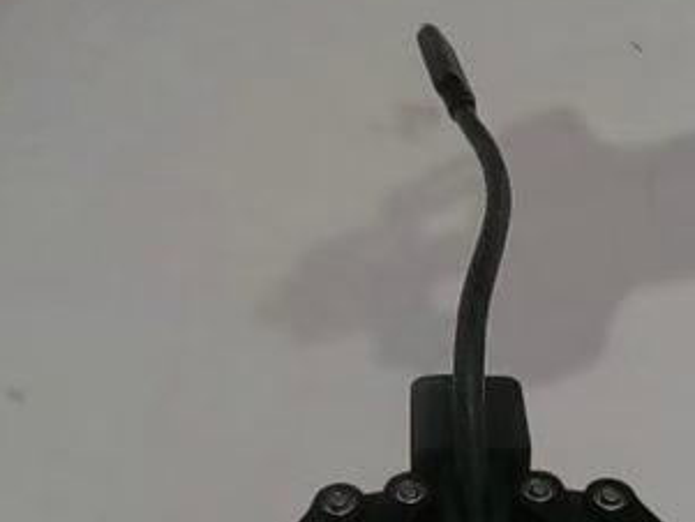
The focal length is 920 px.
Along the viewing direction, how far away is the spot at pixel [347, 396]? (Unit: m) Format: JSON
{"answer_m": 0.286}
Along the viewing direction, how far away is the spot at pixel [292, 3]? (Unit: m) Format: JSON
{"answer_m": 0.431}
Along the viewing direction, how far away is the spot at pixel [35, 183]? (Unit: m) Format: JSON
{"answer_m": 0.437}
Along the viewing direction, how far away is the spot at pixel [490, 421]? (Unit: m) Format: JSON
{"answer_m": 0.156}
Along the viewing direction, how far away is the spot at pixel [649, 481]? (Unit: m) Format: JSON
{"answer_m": 0.227}
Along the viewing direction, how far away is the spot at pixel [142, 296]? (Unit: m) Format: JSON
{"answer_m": 0.358}
